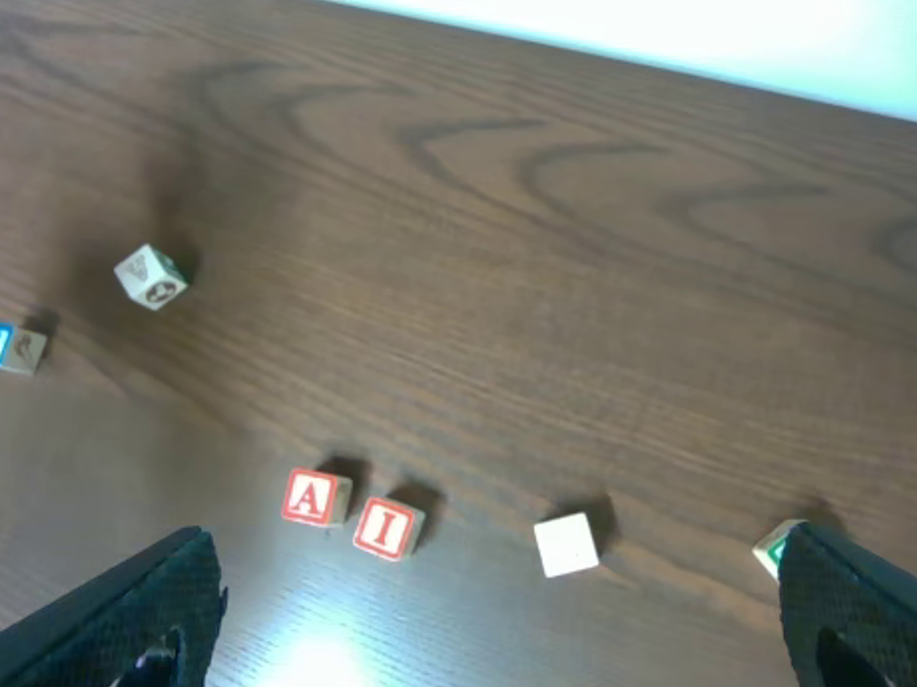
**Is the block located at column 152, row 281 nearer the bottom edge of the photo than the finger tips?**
No.

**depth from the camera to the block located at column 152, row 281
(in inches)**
17.7 inches.

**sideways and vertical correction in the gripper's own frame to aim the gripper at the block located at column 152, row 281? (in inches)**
Left: 9.4 inches / down: 3.1 inches.

